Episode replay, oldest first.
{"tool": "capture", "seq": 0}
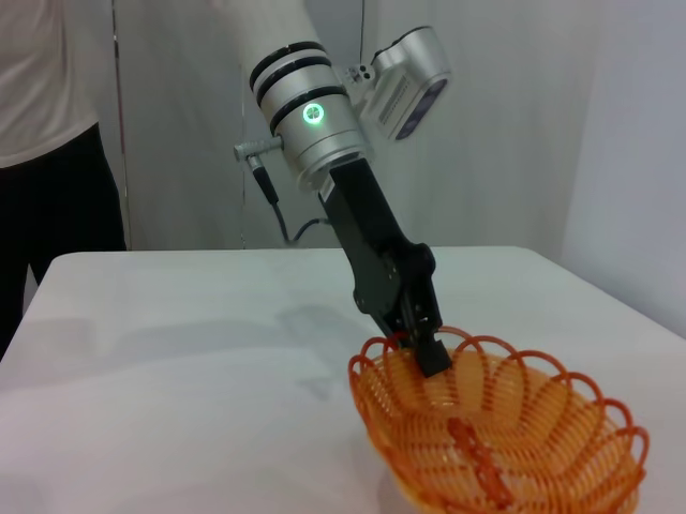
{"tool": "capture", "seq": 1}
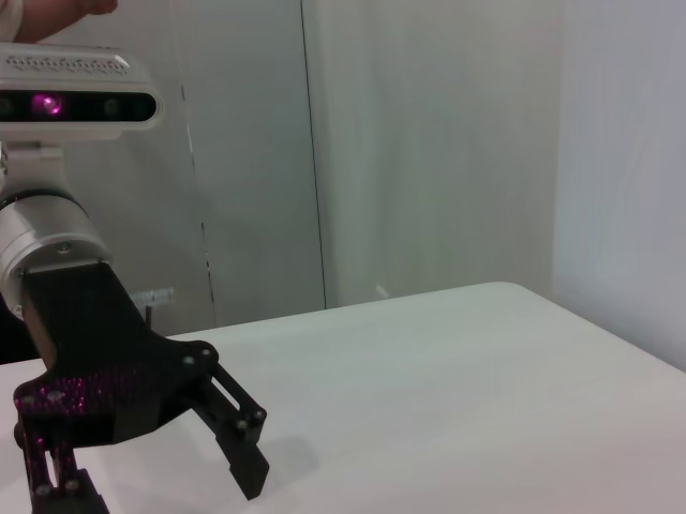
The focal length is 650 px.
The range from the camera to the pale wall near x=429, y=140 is 1205 mm.
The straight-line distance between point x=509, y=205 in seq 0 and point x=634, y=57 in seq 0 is 465 mm.
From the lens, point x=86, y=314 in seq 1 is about 313 mm away.
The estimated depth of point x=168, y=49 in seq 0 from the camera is 1752 mm.
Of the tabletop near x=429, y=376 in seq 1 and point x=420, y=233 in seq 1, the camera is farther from point x=420, y=233 in seq 1.
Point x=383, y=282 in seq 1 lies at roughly 1537 mm from the camera.
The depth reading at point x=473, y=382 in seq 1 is 546 mm.
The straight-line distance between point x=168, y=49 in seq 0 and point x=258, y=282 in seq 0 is 1277 mm.
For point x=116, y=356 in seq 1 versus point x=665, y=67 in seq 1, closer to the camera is point x=116, y=356 in seq 1.
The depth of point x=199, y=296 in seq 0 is 639 mm.
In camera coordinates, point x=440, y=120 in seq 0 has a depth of 1428 mm.
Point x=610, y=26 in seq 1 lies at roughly 615 mm from the camera.
